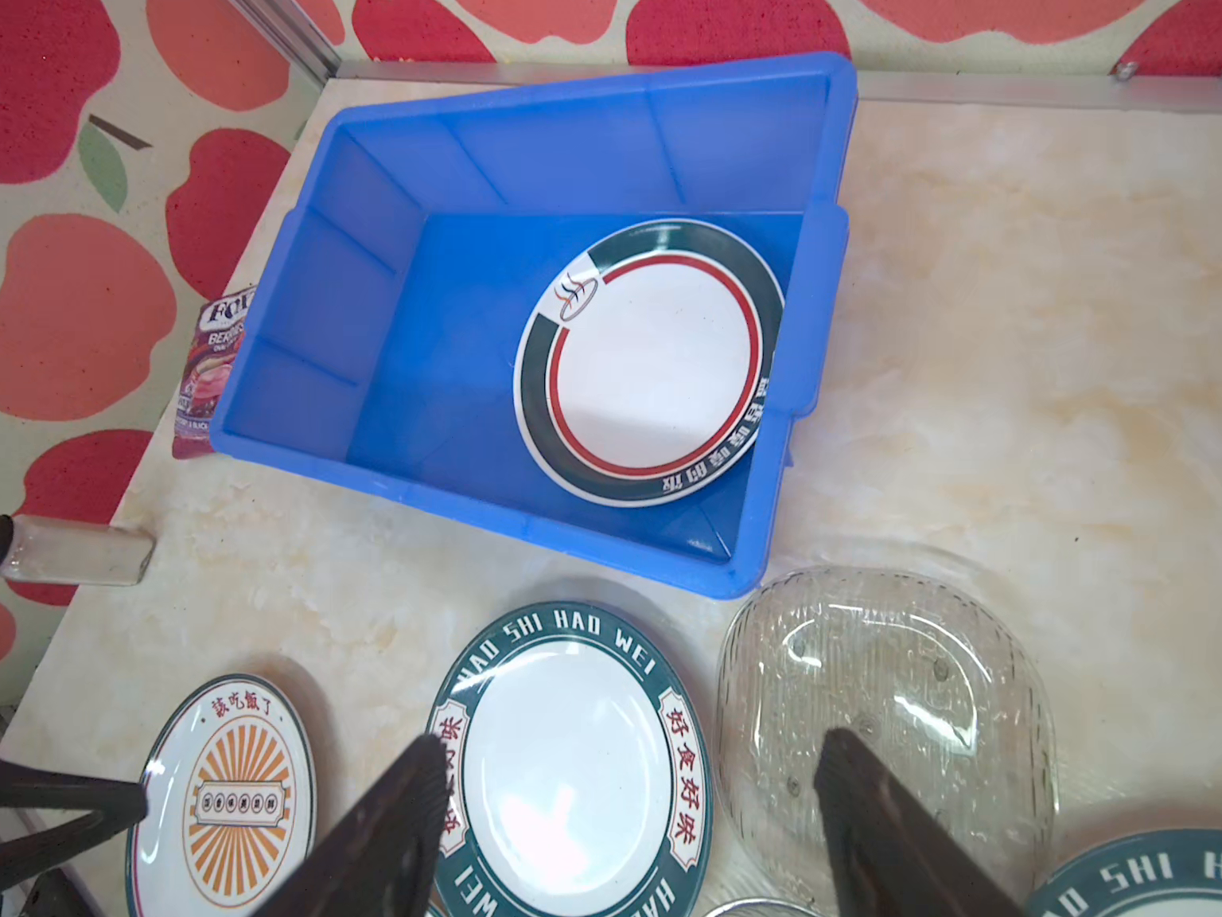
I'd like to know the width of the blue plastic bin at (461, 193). ~24.0 cm
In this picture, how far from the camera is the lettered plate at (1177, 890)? ~21.1 cm
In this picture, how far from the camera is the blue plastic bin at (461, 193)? ~42.2 cm
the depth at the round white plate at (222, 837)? ~38.2 cm
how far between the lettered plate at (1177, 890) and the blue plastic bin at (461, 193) ~54.3 cm
